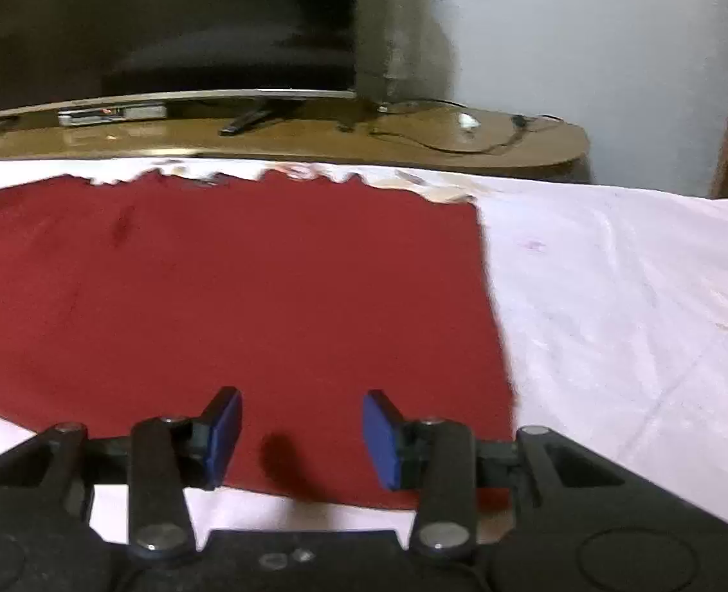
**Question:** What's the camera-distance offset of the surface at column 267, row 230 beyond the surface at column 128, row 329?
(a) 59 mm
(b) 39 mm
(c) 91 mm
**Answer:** (c)

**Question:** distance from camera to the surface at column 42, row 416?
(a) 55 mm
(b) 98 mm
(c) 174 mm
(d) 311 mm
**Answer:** (c)

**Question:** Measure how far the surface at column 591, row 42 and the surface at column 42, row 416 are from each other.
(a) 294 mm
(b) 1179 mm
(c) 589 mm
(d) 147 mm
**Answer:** (b)

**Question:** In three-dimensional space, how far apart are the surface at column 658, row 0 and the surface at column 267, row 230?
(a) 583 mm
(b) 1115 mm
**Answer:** (b)

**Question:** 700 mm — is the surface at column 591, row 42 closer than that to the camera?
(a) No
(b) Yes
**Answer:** (a)

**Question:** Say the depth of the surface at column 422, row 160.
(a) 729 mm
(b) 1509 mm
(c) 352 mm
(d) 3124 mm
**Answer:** (a)

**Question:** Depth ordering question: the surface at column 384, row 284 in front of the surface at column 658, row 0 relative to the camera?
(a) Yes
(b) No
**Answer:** (a)

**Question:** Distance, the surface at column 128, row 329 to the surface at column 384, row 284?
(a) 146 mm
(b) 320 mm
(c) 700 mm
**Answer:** (a)

